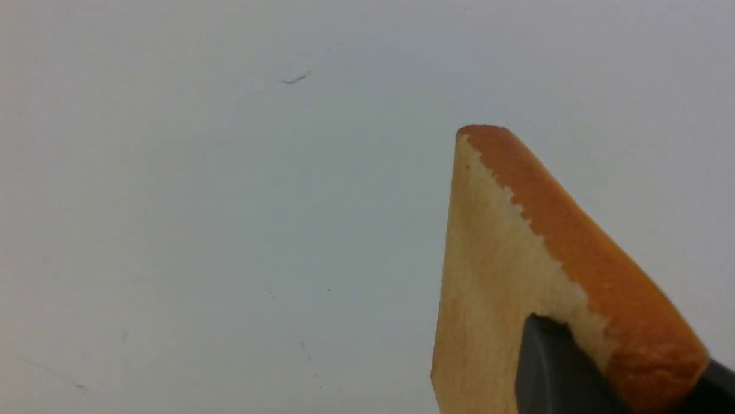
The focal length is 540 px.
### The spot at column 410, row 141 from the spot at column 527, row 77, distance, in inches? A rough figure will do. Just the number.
5

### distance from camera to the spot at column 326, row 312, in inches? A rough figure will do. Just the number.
22

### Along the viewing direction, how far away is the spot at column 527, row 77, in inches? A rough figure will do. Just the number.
21

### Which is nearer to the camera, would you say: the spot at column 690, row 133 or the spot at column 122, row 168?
spot at column 122, row 168

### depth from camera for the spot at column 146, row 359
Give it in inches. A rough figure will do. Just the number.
20

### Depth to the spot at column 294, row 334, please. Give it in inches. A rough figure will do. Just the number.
22

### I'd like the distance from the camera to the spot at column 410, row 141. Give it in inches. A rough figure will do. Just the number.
20

